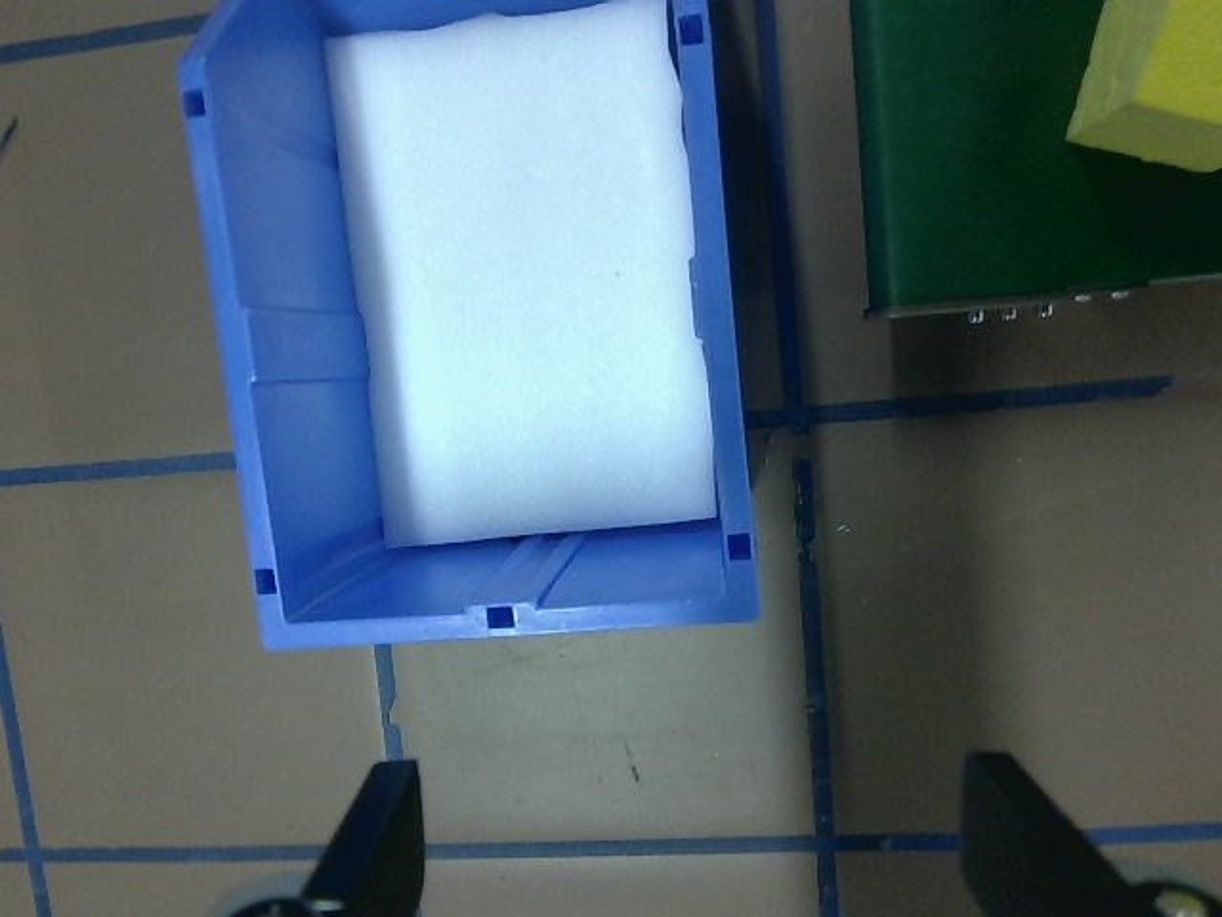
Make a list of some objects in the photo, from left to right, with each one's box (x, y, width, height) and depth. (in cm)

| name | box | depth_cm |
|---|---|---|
| blue plastic bin | [179, 0, 579, 650] | 37.1 |
| white foam sheet | [327, 0, 389, 544] | 43.2 |
| green box | [852, 0, 370, 317] | 36.9 |
| yellow block | [1067, 0, 155, 172] | 30.5 |

